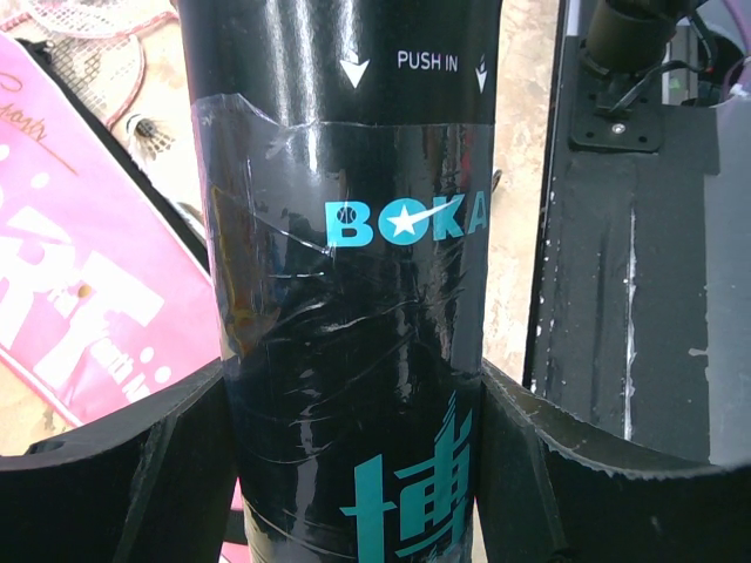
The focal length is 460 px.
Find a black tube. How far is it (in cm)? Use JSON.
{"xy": [345, 112], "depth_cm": 7.4}
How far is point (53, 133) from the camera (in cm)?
43.0
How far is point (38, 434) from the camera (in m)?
0.348
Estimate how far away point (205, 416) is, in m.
0.104
